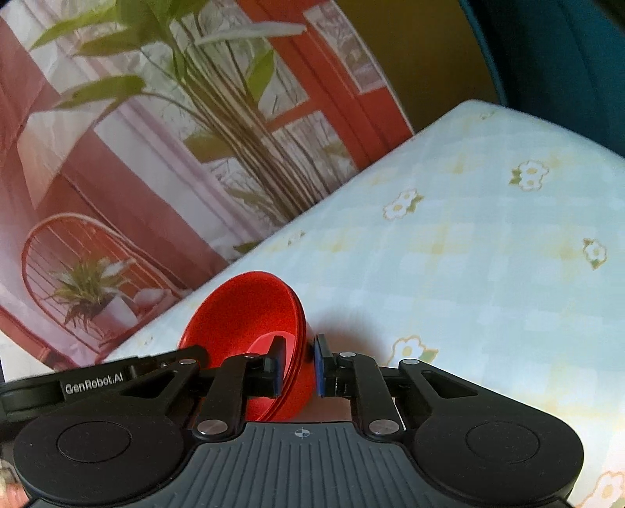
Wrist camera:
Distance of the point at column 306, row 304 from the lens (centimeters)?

28 cm

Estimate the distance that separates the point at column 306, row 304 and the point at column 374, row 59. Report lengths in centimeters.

35 cm

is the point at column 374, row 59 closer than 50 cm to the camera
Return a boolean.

True

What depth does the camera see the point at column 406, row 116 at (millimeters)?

378 mm

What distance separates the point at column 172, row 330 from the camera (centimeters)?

42 cm

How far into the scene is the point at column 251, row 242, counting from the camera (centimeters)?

51 cm

